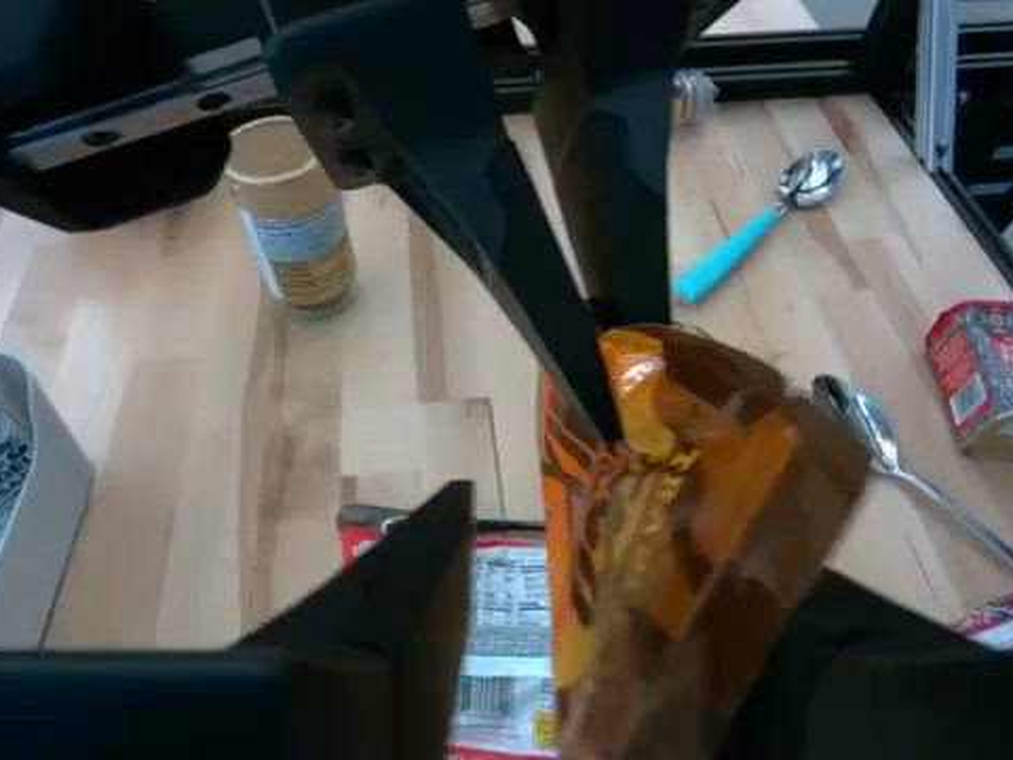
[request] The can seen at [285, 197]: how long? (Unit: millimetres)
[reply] 118 mm.
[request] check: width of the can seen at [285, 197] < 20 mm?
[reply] No.
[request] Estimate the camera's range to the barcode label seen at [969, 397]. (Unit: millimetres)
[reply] 379 mm.
